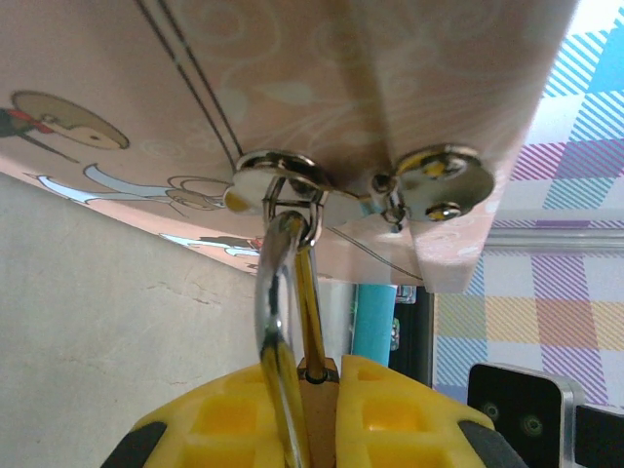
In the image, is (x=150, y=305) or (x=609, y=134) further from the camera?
(x=609, y=134)

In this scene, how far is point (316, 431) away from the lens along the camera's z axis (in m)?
0.071

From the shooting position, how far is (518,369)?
17.5cm

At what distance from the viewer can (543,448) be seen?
0.156m

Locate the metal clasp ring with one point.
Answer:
(292, 192)

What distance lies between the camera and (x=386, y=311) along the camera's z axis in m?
0.349

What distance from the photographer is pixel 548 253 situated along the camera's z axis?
75.8 cm

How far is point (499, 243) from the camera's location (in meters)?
0.775

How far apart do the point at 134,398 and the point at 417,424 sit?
7.8 centimetres

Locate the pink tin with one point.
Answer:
(322, 78)

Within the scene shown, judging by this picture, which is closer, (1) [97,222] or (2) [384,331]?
(1) [97,222]

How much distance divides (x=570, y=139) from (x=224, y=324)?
1.996 feet

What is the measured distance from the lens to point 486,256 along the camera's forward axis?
0.790 meters

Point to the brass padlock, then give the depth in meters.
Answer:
(327, 409), 0.075 meters

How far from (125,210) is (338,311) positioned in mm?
247

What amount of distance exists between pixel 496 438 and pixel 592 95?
585 millimetres

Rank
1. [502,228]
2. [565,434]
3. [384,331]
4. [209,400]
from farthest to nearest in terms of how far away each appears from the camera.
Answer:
[502,228], [384,331], [565,434], [209,400]

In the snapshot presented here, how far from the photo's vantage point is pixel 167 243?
0.382 ft

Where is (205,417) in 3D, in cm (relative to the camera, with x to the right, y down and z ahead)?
(-1.8, 3.2, 6.7)

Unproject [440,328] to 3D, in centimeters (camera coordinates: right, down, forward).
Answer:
(26.0, 18.1, 74.3)
